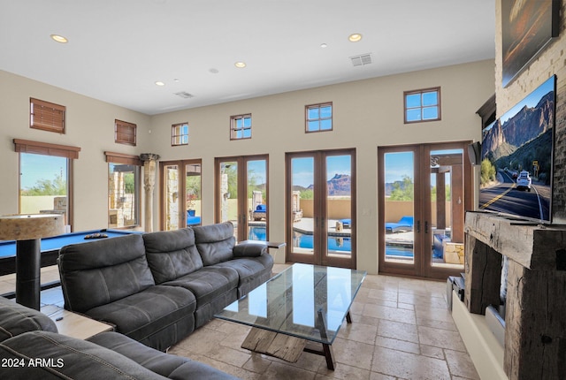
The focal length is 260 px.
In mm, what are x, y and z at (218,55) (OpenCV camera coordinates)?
(-962, -2023, 3912)

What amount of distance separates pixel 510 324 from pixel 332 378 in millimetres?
1267

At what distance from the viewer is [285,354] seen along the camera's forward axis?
6.50 feet

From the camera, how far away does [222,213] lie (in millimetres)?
6074

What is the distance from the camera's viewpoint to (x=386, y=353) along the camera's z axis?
7.75 feet

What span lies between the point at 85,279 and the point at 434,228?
477 centimetres

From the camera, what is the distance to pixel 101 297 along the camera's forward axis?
2.27 meters

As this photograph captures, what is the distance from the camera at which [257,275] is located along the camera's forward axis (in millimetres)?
3629

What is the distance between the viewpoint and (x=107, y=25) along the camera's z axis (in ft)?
10.4

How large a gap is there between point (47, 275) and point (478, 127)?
7.64m

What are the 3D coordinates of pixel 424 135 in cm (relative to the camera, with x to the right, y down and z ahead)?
(237, -91, 436)

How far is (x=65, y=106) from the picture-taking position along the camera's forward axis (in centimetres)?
505

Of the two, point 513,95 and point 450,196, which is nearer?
point 513,95

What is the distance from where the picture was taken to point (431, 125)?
4.32 m

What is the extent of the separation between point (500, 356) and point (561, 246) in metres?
1.04

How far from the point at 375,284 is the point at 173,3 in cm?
462

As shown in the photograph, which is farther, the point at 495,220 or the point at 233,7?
the point at 233,7

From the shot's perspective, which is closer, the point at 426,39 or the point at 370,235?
the point at 426,39

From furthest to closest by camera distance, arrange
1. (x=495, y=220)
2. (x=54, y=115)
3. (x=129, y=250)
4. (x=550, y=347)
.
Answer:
(x=54, y=115), (x=129, y=250), (x=495, y=220), (x=550, y=347)

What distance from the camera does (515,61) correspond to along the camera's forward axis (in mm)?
1997

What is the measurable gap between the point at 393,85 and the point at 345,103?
2.78ft

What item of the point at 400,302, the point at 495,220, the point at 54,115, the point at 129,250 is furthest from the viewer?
the point at 54,115

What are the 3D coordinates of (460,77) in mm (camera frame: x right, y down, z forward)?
(2829, -1799, 4160)
